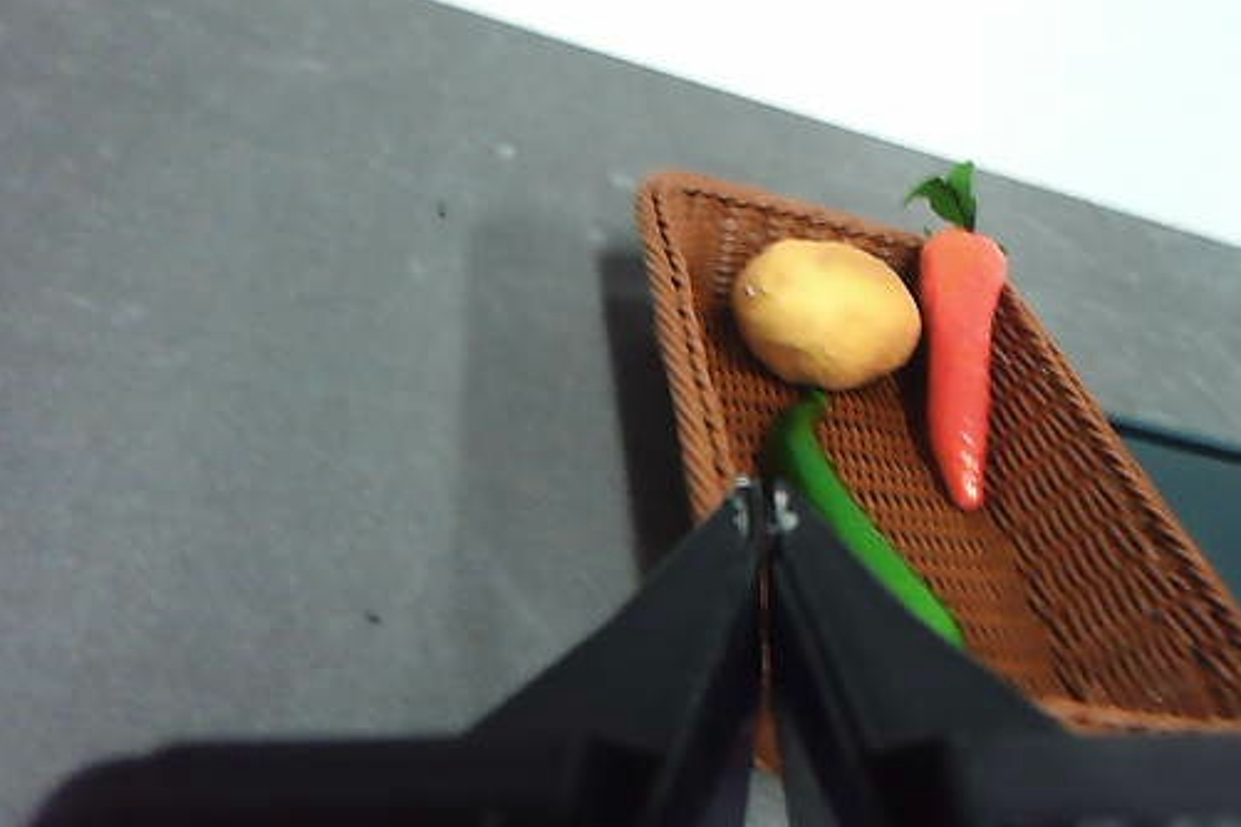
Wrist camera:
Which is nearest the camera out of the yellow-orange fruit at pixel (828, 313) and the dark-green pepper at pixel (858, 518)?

dark-green pepper

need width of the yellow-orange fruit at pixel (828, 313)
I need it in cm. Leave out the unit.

8.1

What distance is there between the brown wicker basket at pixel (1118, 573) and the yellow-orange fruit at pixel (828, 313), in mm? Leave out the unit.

146

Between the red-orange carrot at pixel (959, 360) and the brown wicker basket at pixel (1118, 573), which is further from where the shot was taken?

red-orange carrot

